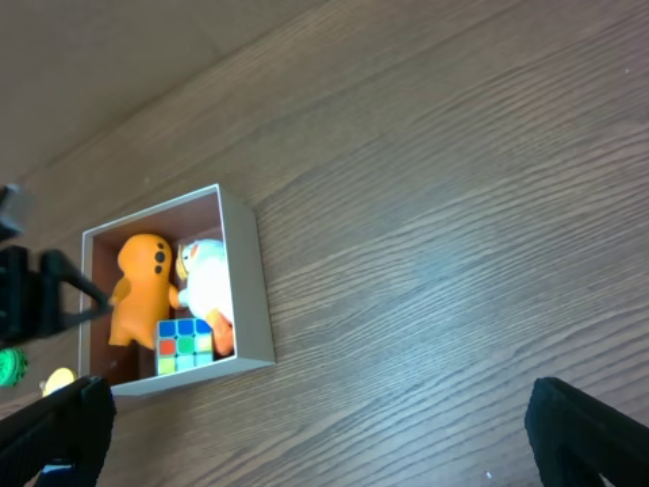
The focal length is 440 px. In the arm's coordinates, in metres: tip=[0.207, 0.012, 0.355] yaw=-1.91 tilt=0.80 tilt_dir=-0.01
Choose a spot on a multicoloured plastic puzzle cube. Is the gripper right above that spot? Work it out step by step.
Multicoloured plastic puzzle cube: pixel (185, 351)
Where the gripper would land: (433, 392)
Error right in the picture: about -0.252 m
Error up in the picture: about 0.038 m
Picture right, in the arm's axes = (cos(yaw), sin(yaw)) = (cos(-1.91), sin(-1.91)) = (-0.333, -0.943)
Picture up, in the arm's axes = (-sin(yaw), cos(yaw)) = (0.943, -0.333)
Move = error right * picture right + error up * picture up = -0.252 * (-0.333, -0.943) + 0.038 * (0.943, -0.333) = (0.120, 0.225) m
Target = tip + move = (0.207, 0.012) + (0.120, 0.225) = (0.327, 0.237) m
Length of the move = sqrt(0.120^2 + 0.225^2) = 0.255 m
Lined up (within 0.02 m)? 0.255 >= 0.02, so no
